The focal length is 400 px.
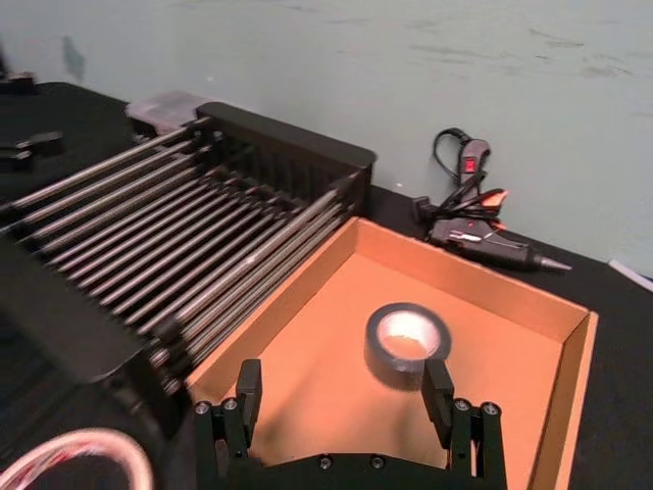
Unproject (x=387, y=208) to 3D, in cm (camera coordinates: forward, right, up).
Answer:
(44.5, 6.4, 4.7)

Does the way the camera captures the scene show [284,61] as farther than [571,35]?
Yes

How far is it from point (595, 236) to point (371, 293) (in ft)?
0.711

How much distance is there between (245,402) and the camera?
15.8 centimetres

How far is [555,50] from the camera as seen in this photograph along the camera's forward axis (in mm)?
307

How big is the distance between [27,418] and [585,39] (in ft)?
1.536

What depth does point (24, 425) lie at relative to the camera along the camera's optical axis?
0.255m

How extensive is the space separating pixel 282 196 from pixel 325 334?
0.171 meters

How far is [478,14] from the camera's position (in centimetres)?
32.4

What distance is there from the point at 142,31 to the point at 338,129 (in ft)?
1.126

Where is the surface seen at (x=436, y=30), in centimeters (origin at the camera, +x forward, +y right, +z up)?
(34.8, 9.3, 19.3)

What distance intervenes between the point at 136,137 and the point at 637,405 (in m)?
0.609

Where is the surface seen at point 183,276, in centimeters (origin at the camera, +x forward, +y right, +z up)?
(35.4, -12.9, -2.2)

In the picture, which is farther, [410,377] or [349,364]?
[349,364]

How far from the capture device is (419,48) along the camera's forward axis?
1.197 feet

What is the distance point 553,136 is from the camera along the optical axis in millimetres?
340

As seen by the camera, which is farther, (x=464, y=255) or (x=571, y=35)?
(x=464, y=255)

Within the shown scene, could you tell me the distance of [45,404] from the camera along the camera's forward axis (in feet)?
0.871

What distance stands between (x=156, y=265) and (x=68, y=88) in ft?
1.947

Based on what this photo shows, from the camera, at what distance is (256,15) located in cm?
44.7

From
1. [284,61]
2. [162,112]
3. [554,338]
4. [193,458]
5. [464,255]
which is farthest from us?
[162,112]

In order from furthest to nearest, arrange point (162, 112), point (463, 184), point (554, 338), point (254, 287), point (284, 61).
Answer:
point (162, 112)
point (284, 61)
point (463, 184)
point (554, 338)
point (254, 287)

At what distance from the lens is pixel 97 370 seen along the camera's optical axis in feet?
0.613
